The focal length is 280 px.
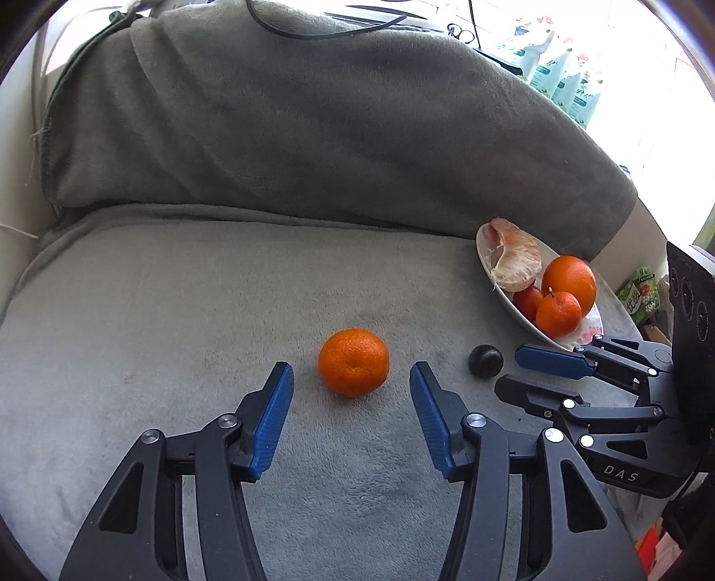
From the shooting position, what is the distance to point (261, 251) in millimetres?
206

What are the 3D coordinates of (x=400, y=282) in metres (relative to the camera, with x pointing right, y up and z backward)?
(0.038, 0.011, -0.216)

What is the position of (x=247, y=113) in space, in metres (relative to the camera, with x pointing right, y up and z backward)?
(-0.075, 0.131, -0.153)

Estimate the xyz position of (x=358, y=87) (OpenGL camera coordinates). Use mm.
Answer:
(4, 140, -146)

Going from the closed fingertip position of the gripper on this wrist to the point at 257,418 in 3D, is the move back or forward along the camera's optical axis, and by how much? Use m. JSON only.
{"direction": "back", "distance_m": 0.054}

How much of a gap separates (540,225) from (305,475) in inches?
14.92

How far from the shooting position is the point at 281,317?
0.170 meters

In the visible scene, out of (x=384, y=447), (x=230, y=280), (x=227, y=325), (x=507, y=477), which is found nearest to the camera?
(x=507, y=477)

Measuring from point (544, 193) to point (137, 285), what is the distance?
0.413 metres

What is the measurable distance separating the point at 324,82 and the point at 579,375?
0.256 m

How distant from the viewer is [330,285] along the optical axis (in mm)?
197

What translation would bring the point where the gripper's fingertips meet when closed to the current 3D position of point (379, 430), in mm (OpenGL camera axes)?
(14, -37, -4)

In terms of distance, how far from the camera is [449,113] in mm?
166

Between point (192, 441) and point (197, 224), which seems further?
point (197, 224)

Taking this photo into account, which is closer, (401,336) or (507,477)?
(507,477)

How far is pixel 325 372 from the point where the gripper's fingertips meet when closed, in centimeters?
1.4

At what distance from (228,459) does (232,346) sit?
98 millimetres

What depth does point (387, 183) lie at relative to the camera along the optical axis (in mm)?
219

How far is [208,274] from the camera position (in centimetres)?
17.9

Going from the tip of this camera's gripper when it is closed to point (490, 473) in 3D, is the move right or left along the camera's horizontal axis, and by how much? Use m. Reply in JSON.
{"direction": "right", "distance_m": 0.034}

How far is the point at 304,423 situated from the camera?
129 mm

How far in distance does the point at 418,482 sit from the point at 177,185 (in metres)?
0.284

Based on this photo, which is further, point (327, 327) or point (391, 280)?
point (391, 280)

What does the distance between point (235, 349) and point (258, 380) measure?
0.024 metres

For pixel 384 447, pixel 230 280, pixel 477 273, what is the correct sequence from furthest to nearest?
pixel 477 273 → pixel 230 280 → pixel 384 447

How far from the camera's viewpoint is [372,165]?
0.662 ft

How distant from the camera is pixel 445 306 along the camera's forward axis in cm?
20.8
